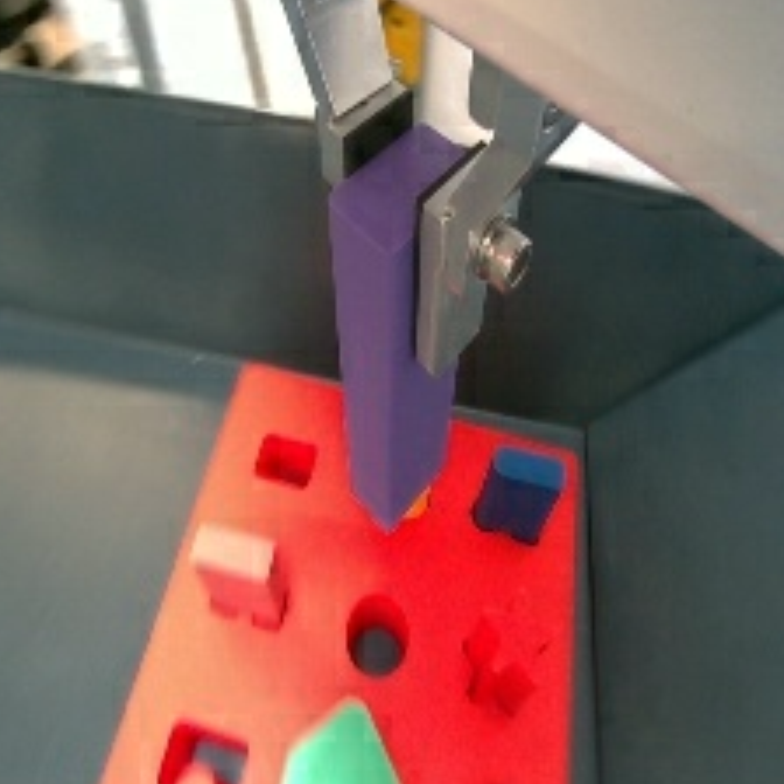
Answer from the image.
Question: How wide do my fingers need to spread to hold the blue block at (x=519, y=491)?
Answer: 4.0 centimeters.

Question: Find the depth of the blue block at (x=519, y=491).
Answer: 30.1 centimeters.

